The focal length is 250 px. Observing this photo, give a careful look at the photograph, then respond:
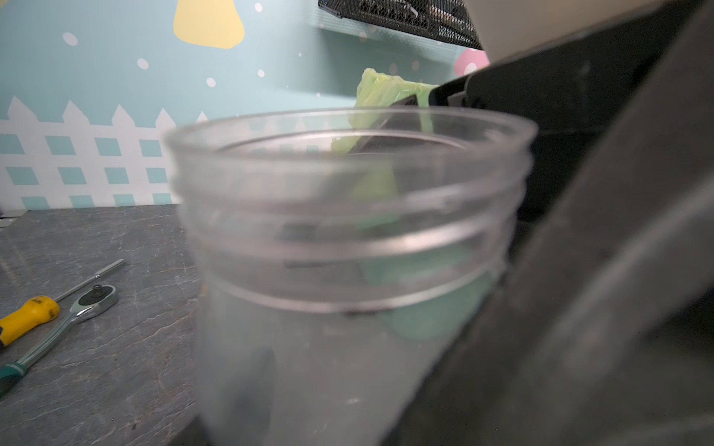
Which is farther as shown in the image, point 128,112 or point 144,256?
point 128,112

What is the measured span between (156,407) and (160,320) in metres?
0.092

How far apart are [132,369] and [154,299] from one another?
85mm

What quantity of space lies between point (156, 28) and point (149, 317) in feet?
1.355

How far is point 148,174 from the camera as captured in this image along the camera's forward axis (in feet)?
1.567

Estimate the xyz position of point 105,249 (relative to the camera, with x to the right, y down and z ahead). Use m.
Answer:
(-0.365, 0.045, 0.356)

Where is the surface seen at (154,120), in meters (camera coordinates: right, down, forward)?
(-0.370, -0.161, 0.446)

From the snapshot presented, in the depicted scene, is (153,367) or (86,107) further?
(86,107)

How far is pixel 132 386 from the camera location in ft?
0.740

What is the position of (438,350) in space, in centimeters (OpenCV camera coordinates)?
(2.5, 4.1, 8.1)

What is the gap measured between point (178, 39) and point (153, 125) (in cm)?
14.6

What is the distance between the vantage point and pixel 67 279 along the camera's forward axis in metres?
0.307

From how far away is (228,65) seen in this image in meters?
0.452

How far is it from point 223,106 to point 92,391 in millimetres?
429

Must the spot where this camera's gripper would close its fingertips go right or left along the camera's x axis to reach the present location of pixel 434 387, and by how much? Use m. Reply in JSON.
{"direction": "right", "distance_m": 0.018}

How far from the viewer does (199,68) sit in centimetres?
43.8

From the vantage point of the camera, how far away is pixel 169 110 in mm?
448

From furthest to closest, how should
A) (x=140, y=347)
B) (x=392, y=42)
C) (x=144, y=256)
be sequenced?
(x=392, y=42), (x=144, y=256), (x=140, y=347)

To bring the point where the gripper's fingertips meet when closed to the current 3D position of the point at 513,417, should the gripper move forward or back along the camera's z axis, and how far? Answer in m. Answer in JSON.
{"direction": "back", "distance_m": 0.047}

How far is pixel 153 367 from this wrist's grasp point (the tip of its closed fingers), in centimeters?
26.3

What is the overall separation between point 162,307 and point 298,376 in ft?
0.998

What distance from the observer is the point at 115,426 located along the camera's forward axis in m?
0.201

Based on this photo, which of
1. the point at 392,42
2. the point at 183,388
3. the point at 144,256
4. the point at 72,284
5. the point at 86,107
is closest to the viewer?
the point at 183,388

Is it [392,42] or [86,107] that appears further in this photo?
[392,42]

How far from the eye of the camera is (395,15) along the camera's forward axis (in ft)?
1.166

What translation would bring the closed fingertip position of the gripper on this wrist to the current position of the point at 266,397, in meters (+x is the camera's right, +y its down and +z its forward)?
(-0.027, -0.002, -0.024)

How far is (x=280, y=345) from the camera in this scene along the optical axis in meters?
0.095
